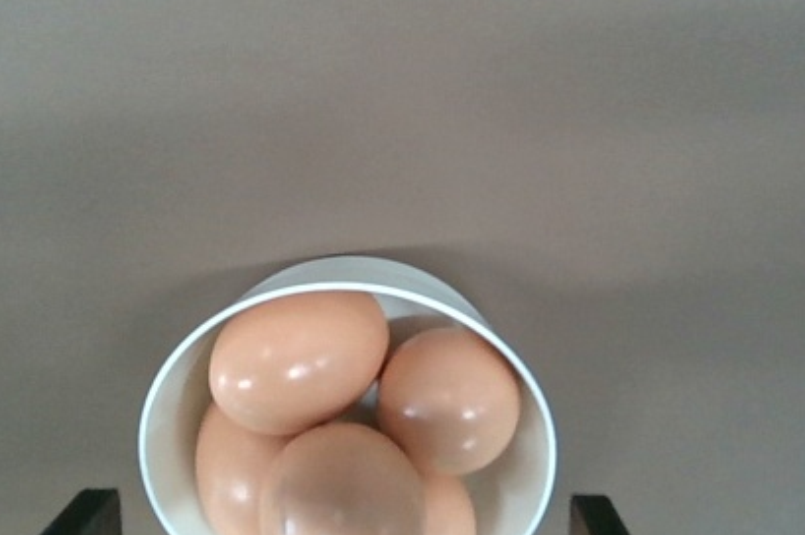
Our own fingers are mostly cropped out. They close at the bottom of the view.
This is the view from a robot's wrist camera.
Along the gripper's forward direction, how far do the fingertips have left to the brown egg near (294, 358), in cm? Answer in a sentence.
Looking down the gripper's axis, the fingertips are behind the brown egg near (294, 358) by 4 centimeters.
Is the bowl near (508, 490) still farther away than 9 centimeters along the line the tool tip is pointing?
no
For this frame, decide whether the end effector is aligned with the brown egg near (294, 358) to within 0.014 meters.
no
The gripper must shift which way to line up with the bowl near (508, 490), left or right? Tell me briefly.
Measured against the claw, the bowl near (508, 490) lies right.
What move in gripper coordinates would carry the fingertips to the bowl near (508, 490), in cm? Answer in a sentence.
Move the gripper 4 centimeters to the right, 3 centimeters down and 7 centimeters forward.
